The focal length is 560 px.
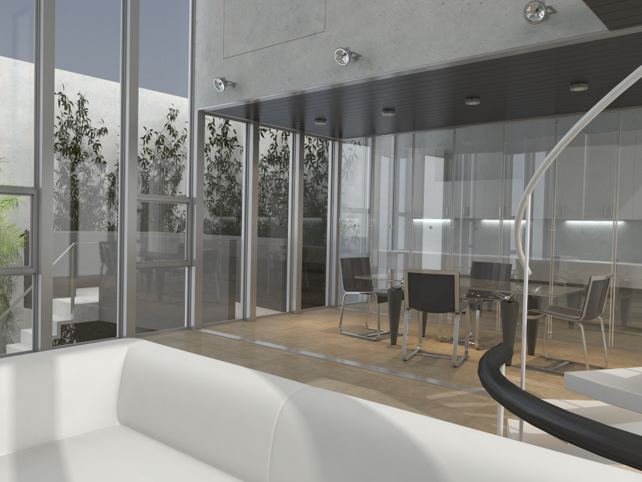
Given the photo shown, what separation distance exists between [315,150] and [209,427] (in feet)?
22.2

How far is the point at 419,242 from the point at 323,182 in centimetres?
186

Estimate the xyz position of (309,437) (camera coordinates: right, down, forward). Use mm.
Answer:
(-39, 659, 1865)

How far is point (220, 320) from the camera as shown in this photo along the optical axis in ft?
23.9

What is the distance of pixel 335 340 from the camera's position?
6400 millimetres

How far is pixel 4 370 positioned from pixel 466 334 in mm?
4505

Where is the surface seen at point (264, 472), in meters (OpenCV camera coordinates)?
(-0.20, 0.82, 1.97)

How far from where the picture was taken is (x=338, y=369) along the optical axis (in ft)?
16.8

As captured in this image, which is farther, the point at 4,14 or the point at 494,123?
the point at 494,123

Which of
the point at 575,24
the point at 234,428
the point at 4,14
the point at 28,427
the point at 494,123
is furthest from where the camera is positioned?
the point at 494,123

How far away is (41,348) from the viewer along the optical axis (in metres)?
5.43

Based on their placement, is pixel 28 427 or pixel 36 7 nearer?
pixel 28 427

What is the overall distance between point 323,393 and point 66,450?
3.62 feet

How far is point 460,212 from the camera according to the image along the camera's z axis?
749 cm

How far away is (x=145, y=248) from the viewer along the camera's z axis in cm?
640

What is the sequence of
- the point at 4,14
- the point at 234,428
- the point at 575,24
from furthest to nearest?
the point at 4,14
the point at 575,24
the point at 234,428

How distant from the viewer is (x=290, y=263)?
825 cm

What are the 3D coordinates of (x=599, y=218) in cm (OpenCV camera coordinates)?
(321, -26, 640)

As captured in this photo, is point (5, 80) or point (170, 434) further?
point (5, 80)

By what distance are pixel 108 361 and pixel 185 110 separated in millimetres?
4690

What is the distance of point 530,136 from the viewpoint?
22.6ft

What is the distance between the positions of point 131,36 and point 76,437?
192 inches

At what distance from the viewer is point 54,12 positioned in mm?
5418
